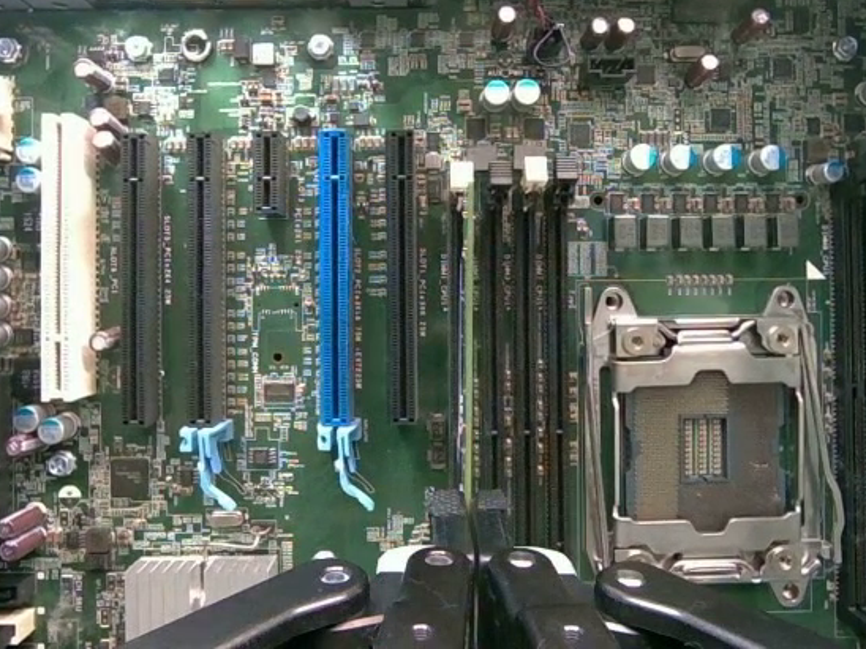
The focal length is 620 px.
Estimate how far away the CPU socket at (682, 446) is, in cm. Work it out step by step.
Physical span ≈ 7.9 cm
Opposite edges: (583, 446), (825, 446)
Span in pixels = 825 - 583 = 242 px
Depth = focal length * physical span / span in pixels = 620 * 7.9 / 242 = 20.2 cm
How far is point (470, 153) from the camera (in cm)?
19.9
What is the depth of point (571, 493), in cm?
19.8
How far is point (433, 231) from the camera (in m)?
0.201
